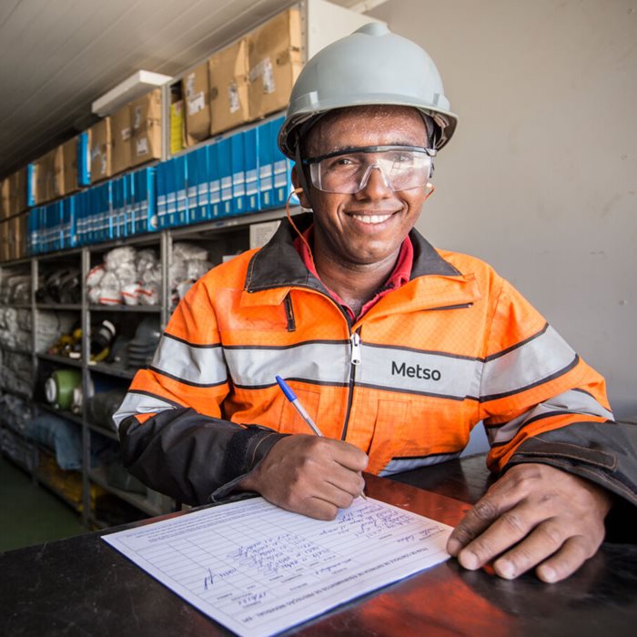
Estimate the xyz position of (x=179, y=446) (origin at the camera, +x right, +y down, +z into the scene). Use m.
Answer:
(-0.26, 0.24, 1.05)

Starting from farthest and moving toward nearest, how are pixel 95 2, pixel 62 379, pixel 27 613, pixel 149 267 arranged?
pixel 62 379
pixel 149 267
pixel 95 2
pixel 27 613

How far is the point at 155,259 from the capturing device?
3.48 meters

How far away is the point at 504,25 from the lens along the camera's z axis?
83.8 inches

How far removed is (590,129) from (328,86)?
1164 millimetres

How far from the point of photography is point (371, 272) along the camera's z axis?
52.0 inches

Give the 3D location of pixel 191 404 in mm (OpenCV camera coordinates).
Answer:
(-285, 193, 1260)

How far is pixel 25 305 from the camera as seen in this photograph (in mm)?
4949

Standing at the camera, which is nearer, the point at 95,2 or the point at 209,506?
the point at 209,506

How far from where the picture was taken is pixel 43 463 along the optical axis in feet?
15.3

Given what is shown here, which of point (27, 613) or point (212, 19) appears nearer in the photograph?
point (27, 613)

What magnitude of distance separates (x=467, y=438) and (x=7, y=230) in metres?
5.42

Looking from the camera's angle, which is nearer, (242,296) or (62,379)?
(242,296)

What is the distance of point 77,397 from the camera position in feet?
13.1

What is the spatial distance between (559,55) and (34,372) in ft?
14.7

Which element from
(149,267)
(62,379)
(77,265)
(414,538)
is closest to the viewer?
(414,538)

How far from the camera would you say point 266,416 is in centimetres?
124

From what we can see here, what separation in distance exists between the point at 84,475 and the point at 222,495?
3368 mm

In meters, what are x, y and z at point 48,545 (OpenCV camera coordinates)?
(-0.32, 0.27, 0.67)

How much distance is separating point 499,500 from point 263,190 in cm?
187

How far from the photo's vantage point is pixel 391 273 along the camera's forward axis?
1343 millimetres

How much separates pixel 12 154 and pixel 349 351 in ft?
19.5

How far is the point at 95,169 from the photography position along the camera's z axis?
147 inches
